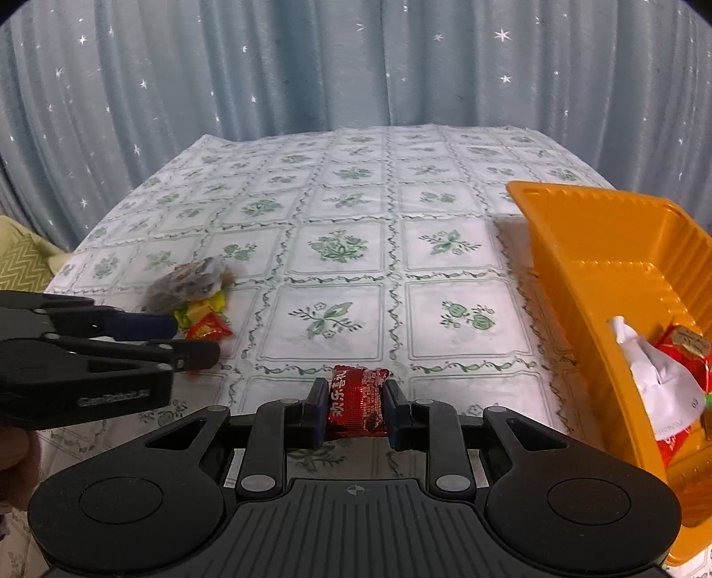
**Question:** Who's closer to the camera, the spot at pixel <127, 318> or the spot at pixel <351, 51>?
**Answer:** spot at pixel <127, 318>

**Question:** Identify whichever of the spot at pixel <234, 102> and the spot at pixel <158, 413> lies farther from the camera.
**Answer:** spot at pixel <234, 102>

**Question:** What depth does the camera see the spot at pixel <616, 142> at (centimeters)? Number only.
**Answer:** 57.2

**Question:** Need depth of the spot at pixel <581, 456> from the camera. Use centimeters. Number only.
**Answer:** 5.7

